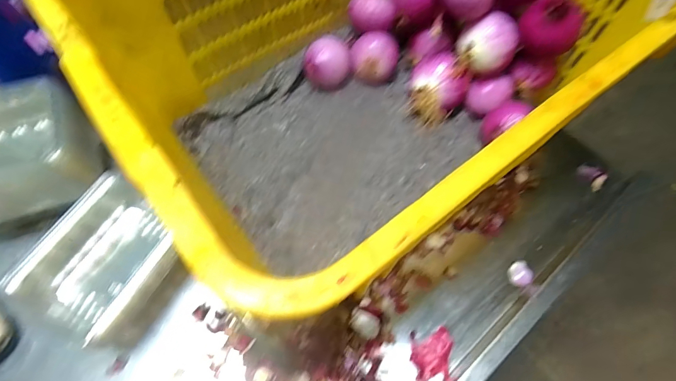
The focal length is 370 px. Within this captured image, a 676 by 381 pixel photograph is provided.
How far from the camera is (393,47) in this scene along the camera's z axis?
619mm

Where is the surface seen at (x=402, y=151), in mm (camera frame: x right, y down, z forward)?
(104, -63, 598)

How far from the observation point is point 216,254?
21.8 cm

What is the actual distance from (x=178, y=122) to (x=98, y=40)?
0.161 metres

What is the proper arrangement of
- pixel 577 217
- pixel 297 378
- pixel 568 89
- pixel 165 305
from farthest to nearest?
pixel 577 217 > pixel 165 305 > pixel 297 378 > pixel 568 89

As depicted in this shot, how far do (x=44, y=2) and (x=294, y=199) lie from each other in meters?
0.343

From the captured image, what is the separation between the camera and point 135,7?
432 mm

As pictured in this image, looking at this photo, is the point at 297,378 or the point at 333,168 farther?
the point at 333,168

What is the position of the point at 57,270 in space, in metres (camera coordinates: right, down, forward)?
(-0.342, 0.097, 0.455)

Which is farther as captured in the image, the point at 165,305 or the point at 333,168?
the point at 333,168

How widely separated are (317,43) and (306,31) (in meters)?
0.039

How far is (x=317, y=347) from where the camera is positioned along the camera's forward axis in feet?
1.453

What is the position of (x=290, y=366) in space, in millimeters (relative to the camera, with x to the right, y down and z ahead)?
(-56, 208, 440)

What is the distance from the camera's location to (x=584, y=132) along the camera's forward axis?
184.0 cm

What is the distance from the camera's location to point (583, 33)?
550 mm

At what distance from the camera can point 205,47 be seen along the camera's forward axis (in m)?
0.530

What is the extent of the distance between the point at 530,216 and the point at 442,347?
0.252m

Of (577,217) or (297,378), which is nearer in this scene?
(297,378)

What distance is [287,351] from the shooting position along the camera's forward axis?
1.460ft

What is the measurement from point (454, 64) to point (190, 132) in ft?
1.369

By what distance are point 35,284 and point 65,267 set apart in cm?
3.3

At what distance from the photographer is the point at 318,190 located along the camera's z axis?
0.557 m

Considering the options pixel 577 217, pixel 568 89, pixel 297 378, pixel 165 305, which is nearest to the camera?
pixel 568 89
